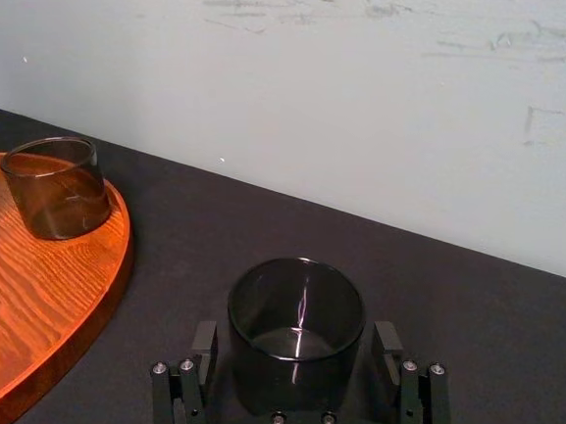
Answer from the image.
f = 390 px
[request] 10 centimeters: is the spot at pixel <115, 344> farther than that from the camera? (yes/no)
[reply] yes
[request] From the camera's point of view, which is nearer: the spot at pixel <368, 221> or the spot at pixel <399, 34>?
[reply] the spot at pixel <399, 34>
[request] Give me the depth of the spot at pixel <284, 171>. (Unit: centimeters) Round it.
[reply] 39 centimeters
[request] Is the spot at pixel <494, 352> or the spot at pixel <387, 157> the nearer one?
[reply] the spot at pixel <494, 352>
